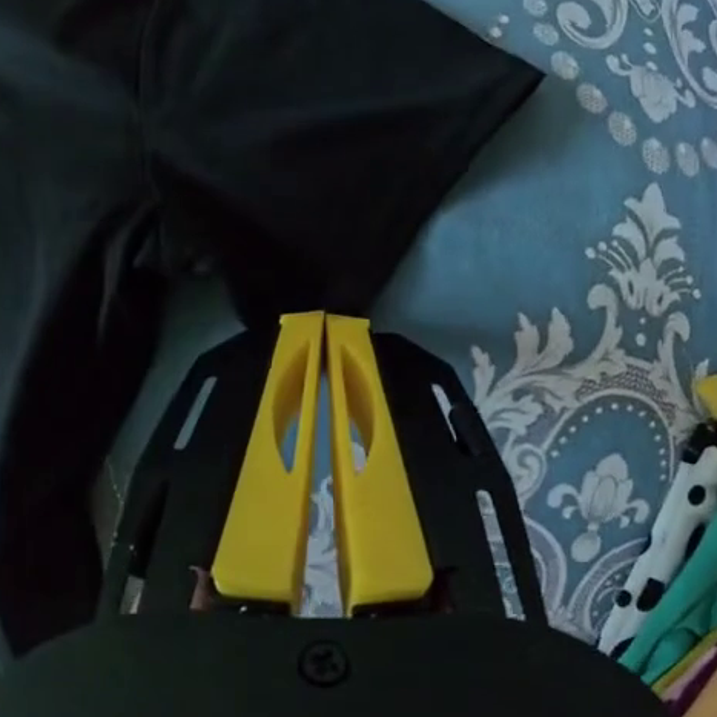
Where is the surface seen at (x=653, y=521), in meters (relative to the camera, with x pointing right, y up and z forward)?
(0.189, -0.105, 0.230)

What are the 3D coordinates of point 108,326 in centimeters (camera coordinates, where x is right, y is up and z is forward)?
(-14.2, 1.7, 21.9)

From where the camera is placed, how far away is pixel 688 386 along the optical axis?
224 millimetres

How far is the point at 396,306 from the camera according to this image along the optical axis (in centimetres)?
22.7

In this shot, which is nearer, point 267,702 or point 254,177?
point 267,702

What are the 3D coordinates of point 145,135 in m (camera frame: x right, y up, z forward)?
(-0.125, 0.130, 0.213)

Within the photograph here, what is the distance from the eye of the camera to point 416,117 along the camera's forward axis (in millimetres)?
211

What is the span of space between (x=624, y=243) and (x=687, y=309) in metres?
0.060

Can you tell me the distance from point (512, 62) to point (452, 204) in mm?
99

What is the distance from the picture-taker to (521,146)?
0.718 feet

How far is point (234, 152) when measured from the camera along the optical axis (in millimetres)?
211

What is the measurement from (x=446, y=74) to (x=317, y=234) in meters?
0.120

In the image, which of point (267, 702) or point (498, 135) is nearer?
point (267, 702)

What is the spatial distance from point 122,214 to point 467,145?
197mm

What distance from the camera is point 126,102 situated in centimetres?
21.1

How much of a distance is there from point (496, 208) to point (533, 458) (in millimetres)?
139

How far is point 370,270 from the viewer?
22.4 centimetres

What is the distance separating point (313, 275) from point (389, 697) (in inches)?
7.91

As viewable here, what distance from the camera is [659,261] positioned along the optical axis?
0.724 ft

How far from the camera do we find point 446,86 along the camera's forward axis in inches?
8.27
